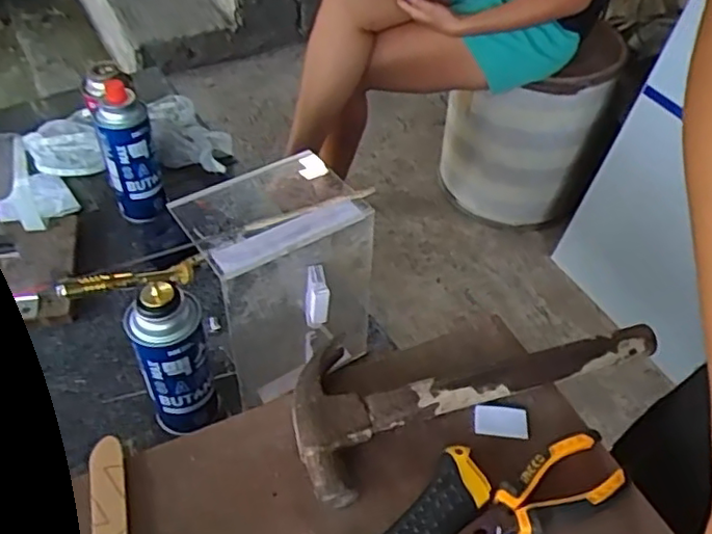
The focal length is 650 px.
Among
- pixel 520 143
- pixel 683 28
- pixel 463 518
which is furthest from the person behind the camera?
pixel 520 143

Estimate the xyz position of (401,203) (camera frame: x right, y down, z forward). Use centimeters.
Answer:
(12.6, -17.6, 178.2)

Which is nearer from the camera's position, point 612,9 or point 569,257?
point 569,257

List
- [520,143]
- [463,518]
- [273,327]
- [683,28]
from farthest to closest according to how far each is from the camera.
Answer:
[520,143] > [683,28] > [273,327] > [463,518]

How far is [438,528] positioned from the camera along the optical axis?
16.42 inches

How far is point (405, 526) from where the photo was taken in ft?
1.36

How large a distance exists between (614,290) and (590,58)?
0.57m

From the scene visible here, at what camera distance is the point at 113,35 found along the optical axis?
2117 mm

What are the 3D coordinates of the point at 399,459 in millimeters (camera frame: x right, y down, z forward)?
(31, 139, 466)

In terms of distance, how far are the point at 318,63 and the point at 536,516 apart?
1.06m

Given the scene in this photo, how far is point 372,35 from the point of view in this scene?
4.198 feet

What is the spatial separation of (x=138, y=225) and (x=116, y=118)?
0.17 meters

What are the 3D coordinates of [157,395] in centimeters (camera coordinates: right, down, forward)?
(-19.3, 12.5, 62.8)

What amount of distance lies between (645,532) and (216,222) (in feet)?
1.37

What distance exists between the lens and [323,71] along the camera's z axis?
4.301 ft

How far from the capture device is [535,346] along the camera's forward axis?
1.52 meters

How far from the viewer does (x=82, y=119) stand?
94.1cm

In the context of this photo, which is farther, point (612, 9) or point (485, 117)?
point (612, 9)

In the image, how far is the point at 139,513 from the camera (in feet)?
1.40

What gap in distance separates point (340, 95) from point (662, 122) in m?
0.72

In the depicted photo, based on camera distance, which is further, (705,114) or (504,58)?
(504,58)

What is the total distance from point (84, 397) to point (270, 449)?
0.33 metres

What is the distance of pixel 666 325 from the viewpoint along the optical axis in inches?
63.20
